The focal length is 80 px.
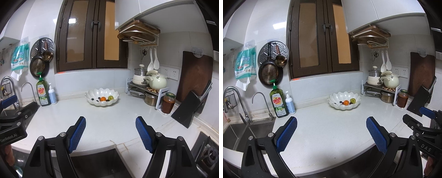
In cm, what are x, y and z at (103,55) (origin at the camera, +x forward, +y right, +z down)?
(79.1, -7.9, -38.6)

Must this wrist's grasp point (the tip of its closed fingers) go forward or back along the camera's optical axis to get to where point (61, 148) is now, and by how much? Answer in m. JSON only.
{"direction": "back", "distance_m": 0.076}

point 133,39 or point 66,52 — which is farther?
point 66,52

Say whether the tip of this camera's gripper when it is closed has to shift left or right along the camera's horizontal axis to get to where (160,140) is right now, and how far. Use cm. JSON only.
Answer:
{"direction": "right", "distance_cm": 4.7}

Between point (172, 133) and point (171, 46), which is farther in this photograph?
point (171, 46)

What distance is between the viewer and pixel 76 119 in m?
0.471

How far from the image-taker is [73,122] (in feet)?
1.457

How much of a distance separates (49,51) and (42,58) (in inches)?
3.38

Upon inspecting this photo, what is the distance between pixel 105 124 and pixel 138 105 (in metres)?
0.330

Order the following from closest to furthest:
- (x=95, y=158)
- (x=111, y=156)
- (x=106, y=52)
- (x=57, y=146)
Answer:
(x=57, y=146) → (x=95, y=158) → (x=111, y=156) → (x=106, y=52)

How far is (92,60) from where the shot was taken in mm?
773

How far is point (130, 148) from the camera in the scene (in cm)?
29.9

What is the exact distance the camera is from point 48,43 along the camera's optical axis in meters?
0.486

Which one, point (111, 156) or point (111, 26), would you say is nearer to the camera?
point (111, 156)

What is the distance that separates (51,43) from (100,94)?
0.690 meters

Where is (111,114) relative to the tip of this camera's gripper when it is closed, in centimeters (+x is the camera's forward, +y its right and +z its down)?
(41.5, 0.5, 9.6)

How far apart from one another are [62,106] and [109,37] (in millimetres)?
811

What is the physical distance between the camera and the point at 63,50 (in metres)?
0.633

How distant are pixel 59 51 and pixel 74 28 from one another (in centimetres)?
27.9

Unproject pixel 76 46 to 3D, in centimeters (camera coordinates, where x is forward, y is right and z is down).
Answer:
(67.9, -33.1, -46.2)

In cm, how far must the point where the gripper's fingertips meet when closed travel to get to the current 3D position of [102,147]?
26.2

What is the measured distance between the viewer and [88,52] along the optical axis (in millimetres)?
731

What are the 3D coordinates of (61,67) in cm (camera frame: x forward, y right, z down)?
(68.4, -47.5, -25.1)

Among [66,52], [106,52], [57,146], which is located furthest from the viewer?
[106,52]

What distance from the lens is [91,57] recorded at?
759mm

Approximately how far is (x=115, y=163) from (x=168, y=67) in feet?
2.579

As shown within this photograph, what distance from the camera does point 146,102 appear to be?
683mm
